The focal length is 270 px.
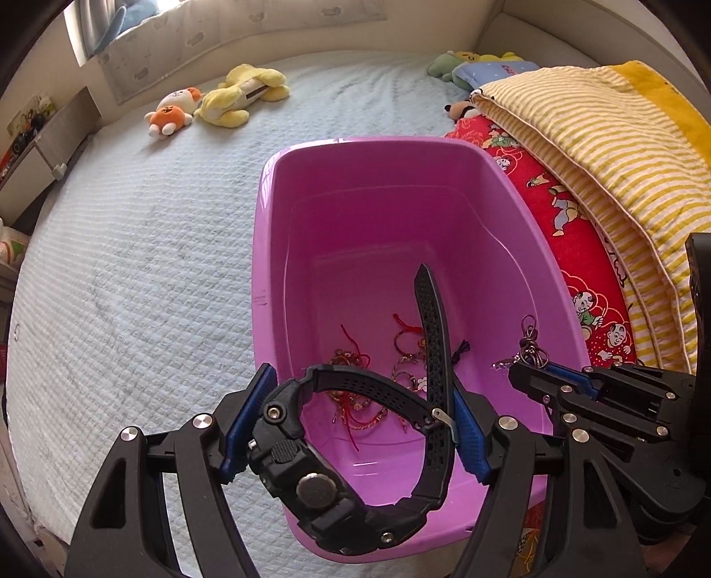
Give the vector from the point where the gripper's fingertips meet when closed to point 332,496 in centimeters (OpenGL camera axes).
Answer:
(-0.6, -1.8, 7.3)

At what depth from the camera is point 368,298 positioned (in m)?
0.378

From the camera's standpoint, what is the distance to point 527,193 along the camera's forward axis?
245mm

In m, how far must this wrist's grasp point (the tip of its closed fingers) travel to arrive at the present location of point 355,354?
0.218

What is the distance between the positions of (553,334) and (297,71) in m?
0.997

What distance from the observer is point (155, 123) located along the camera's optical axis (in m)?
0.473

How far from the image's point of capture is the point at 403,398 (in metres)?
0.093

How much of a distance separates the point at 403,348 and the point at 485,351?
4.31 inches

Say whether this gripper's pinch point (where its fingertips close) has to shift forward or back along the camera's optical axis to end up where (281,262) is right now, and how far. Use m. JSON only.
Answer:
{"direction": "forward", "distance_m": 0.096}

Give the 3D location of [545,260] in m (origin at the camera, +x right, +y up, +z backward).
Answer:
(0.172, 0.034, -0.202)

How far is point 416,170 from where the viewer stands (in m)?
0.286

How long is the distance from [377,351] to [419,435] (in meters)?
0.125

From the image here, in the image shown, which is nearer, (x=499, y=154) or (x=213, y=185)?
(x=499, y=154)

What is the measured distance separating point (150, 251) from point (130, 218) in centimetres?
14.2

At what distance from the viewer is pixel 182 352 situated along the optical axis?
0.330 metres

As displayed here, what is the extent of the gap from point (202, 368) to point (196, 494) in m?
0.332

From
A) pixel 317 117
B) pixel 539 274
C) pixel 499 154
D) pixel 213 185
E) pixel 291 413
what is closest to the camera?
pixel 291 413

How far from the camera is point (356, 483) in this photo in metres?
0.277

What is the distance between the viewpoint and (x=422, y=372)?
0.340m

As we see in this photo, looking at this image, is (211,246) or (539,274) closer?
(539,274)

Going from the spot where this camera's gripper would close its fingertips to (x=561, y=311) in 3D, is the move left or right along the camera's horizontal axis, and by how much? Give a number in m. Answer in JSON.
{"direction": "right", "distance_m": 0.179}

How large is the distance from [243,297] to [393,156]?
0.272 meters

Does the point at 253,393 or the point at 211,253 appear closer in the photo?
the point at 253,393

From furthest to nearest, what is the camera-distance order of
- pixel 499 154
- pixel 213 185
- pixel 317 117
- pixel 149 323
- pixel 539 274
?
pixel 317 117
pixel 213 185
pixel 149 323
pixel 499 154
pixel 539 274

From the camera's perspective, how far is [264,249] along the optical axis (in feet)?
0.630

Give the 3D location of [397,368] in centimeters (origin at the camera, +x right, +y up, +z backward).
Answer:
(5.3, -9.2, -34.0)

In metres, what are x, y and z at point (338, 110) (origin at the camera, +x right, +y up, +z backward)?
(-0.043, 0.464, -0.563)
